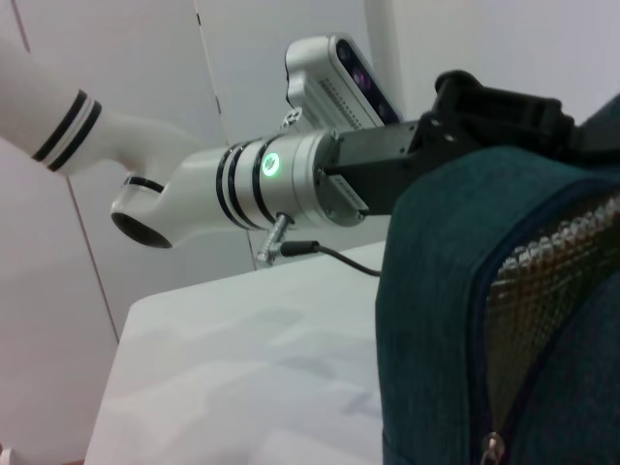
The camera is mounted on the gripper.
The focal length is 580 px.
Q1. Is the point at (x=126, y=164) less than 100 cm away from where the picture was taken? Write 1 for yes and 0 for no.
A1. 1

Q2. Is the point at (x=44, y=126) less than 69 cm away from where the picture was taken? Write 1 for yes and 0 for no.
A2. 1

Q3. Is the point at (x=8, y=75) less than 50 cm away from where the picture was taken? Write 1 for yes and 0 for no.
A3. 1

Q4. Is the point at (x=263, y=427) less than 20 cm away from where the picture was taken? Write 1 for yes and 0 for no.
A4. 0

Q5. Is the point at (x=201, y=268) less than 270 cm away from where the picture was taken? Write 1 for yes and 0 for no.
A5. 1

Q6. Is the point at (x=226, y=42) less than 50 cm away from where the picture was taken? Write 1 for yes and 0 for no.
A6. 0

